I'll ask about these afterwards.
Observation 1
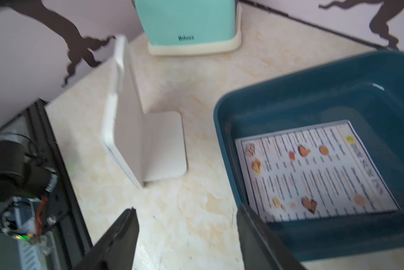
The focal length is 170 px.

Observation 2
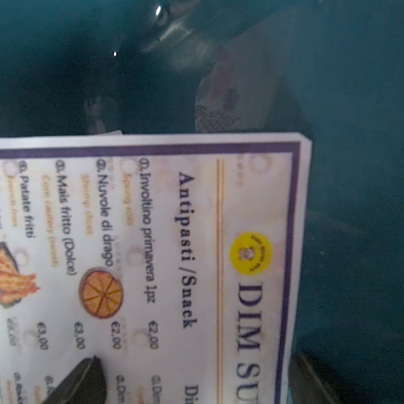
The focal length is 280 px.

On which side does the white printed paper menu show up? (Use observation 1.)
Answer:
Right.
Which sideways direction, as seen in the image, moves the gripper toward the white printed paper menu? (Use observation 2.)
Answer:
Left.
